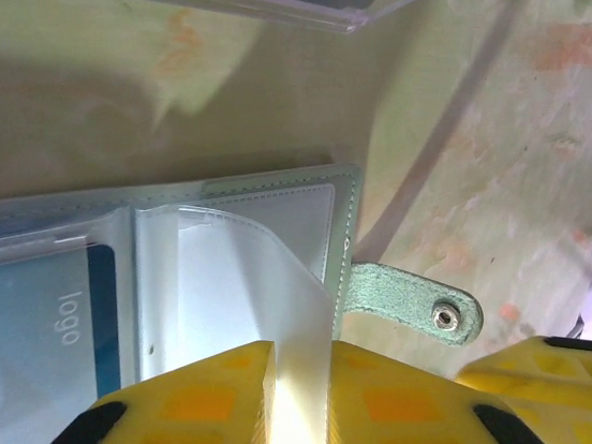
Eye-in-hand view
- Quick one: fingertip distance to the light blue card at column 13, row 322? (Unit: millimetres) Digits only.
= 56
